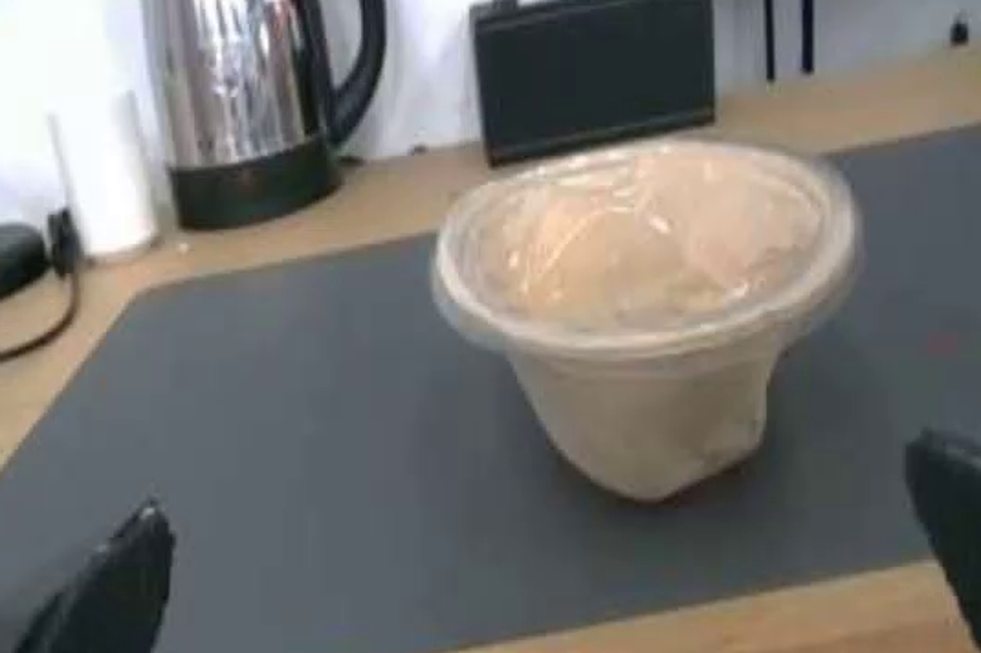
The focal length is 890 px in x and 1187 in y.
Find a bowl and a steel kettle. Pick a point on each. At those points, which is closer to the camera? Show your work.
Bowl: at (644, 279), depth ~ 38.6 cm
Steel kettle: at (253, 105), depth ~ 71.2 cm
Comparison: 38.6 < 71.2
Closer: bowl
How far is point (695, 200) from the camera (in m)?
0.389
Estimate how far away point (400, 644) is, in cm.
25.8
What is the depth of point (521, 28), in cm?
72.1
